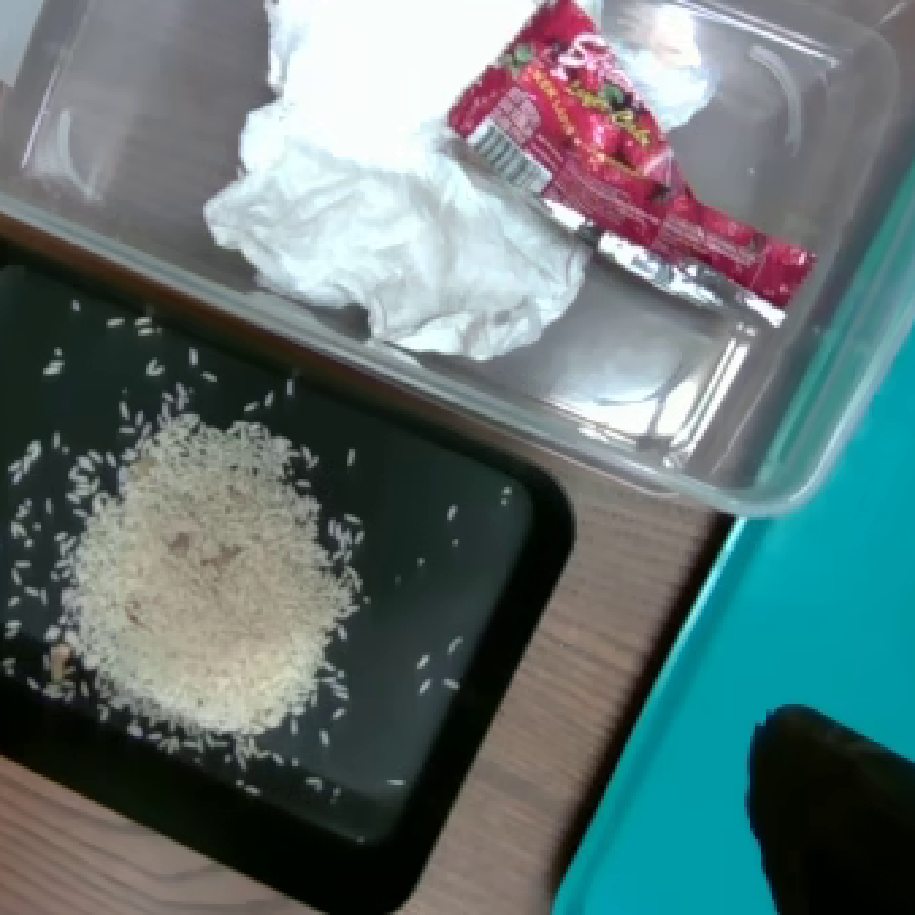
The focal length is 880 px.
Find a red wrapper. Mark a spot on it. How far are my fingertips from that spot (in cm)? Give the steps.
Where the fingertips would meet: at (327, 742), depth ≈ 9.5 cm
Red wrapper: at (553, 117), depth ≈ 31.3 cm
Forward = object depth − fingertip depth = 31.3 − 9.5 = 21.8 cm
Right of the fingertips ≈ 7.8 cm
Down from the fingertips ≈ -14.6 cm
Total distance = √(forward² + right² + down²) = √(21.8² + 7.8² + (-14.6)²) = 27.4 cm
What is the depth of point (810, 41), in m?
0.328
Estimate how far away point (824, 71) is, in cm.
32.8
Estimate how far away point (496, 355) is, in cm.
32.8
